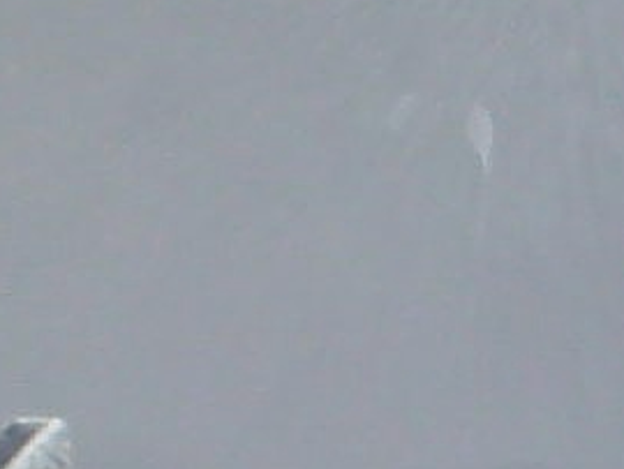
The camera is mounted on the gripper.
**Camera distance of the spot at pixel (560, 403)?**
The camera is 0.178 m from the spot at pixel (560, 403).

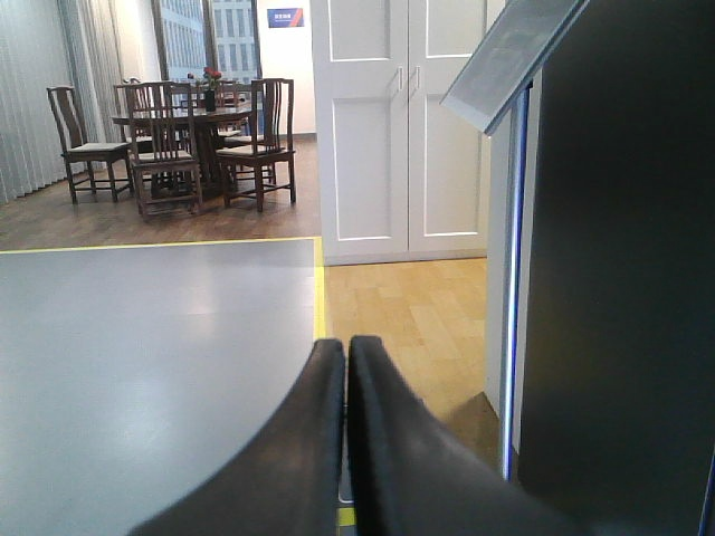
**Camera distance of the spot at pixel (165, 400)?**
The camera is 1.884 m from the spot at pixel (165, 400).

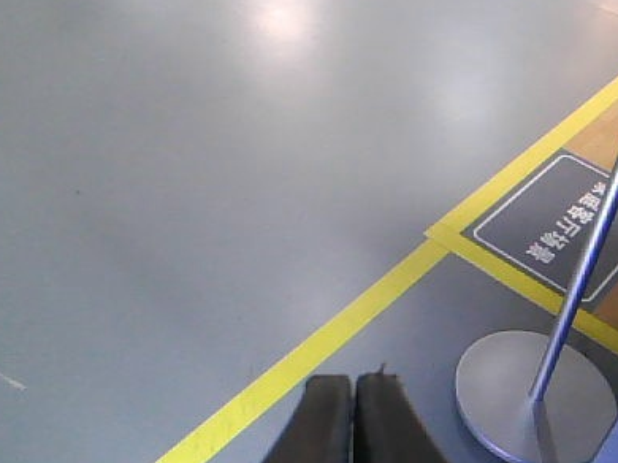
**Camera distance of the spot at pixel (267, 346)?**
The camera is 1.359 m from the spot at pixel (267, 346).

